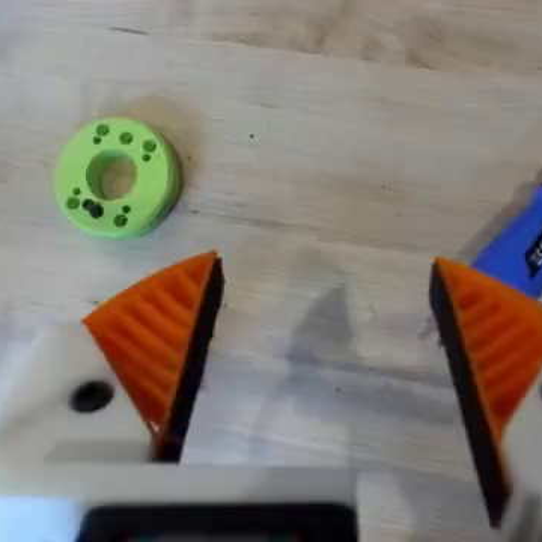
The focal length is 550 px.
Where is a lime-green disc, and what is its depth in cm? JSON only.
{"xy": [109, 140], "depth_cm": 40.0}
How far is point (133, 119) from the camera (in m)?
0.42
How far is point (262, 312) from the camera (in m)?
0.40
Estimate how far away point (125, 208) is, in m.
0.40
